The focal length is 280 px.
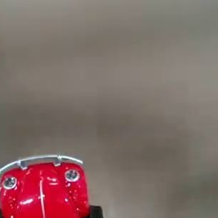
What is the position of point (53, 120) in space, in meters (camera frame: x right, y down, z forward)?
(-0.094, 0.019, 0.455)

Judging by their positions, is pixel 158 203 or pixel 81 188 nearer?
pixel 81 188

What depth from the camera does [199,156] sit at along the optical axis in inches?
19.78

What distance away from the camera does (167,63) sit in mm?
451

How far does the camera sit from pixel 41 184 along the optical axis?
4.93 inches

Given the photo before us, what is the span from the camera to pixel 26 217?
0.386 ft

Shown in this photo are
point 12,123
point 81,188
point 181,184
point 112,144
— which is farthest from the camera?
point 181,184

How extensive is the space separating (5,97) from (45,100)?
2.64 inches

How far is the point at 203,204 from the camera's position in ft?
1.745

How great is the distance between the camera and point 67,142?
46.9 cm

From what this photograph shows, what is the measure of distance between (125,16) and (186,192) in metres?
0.326

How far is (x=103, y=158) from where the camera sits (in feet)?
1.589

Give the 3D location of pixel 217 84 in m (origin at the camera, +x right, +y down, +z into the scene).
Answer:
(0.168, -0.037, 0.469)

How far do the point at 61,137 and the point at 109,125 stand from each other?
83 millimetres

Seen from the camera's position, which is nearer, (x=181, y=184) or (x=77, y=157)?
(x=77, y=157)

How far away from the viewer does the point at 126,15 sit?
1.392ft

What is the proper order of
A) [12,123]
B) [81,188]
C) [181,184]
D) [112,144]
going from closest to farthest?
[81,188] < [12,123] < [112,144] < [181,184]

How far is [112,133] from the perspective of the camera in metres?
0.473

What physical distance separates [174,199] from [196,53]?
0.858 feet

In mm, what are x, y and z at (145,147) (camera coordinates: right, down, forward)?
(60, 67, 487)

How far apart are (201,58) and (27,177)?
0.387 m

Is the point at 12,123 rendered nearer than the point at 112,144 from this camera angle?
Yes

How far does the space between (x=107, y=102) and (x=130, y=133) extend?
2.60 inches
